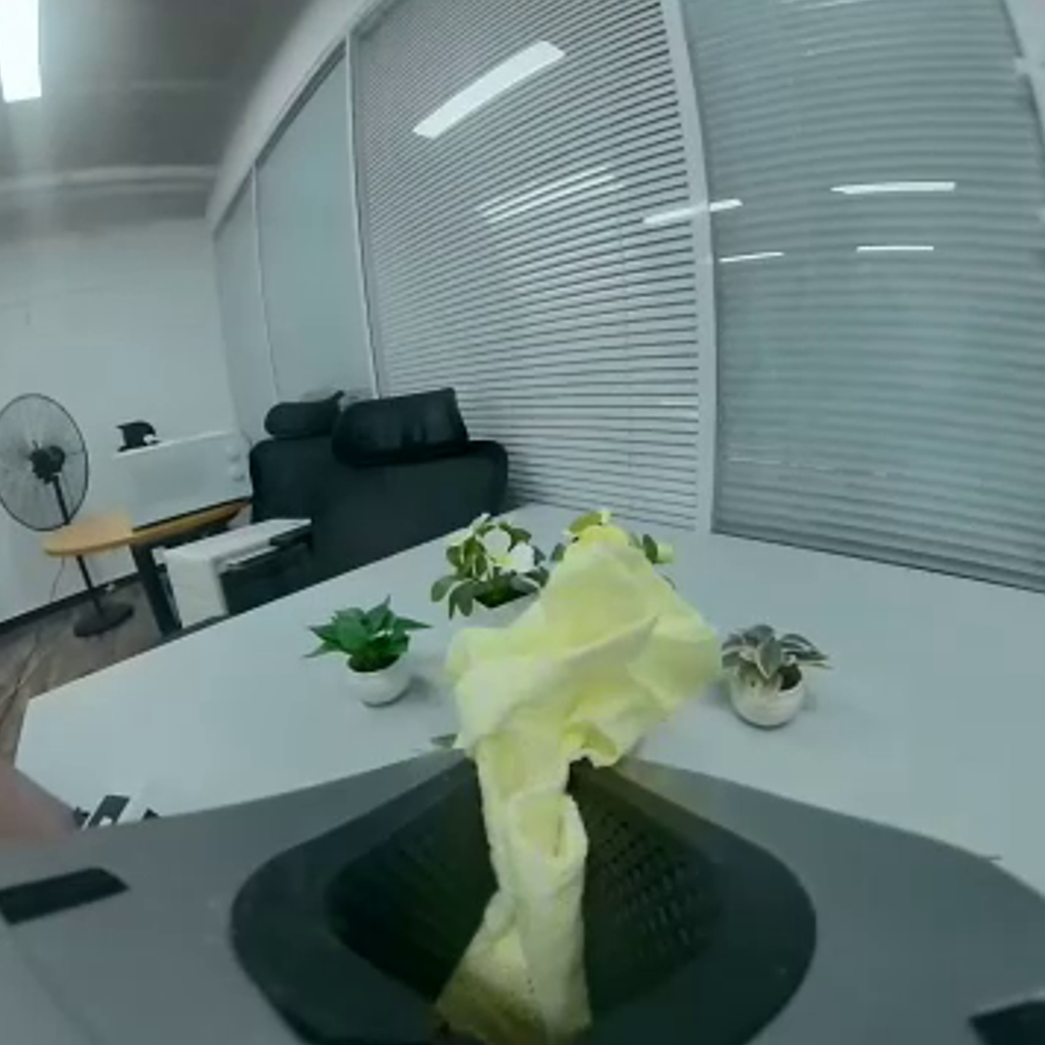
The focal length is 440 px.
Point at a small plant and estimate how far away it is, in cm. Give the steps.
Pixel: (368, 635)
Edges: (314, 650), (423, 627)
Apparent size = sqrt((423 - 314)^2 + (650 - 627)^2) = 111 px
True size ≈ 10.8 cm
Depth = focal length * true size / apparent size = 440 * 10.8 / 111 = 42.8 cm
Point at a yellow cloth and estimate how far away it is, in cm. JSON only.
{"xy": [609, 653], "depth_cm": 9.9}
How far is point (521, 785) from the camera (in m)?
0.10
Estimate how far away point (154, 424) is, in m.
2.52
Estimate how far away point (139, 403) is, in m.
2.43
